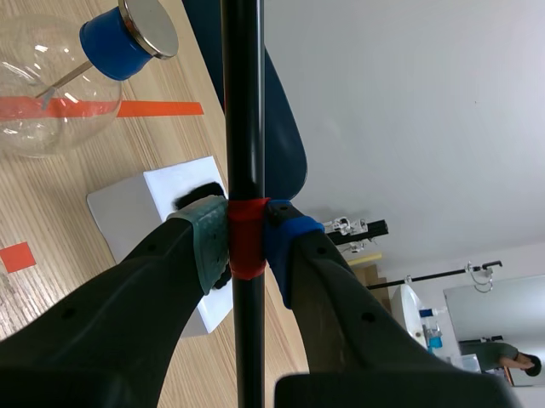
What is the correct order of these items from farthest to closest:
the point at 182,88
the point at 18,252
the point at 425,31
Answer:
the point at 425,31
the point at 182,88
the point at 18,252

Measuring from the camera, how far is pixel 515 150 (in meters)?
1.514

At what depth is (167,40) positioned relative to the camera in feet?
0.755

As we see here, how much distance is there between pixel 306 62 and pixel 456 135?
75.4 centimetres

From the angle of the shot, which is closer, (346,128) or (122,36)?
(122,36)

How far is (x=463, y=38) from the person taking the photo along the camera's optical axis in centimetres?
111.3

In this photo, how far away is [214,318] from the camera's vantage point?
0.311 metres

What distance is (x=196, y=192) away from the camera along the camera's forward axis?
1.096 feet

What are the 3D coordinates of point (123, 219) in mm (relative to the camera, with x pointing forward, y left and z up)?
(303, 141, -16)

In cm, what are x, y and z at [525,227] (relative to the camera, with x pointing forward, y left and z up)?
(201.8, -152.3, -15.5)

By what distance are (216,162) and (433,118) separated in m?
1.175

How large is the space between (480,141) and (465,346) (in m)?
1.443

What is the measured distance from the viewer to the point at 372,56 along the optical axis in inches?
46.51

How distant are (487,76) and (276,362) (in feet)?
4.150

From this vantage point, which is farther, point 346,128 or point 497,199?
point 497,199

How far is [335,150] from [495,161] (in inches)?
30.28

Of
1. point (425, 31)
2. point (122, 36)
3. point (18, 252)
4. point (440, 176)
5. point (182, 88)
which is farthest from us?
point (440, 176)

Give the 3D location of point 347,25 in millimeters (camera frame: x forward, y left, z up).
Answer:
(1103, -234, 590)

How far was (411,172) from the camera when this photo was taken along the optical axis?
1.654 meters

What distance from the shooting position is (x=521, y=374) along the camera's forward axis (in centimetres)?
201.0

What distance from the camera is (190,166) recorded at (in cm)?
33.6

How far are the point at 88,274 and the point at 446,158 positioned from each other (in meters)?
1.627

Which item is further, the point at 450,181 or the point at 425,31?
the point at 450,181
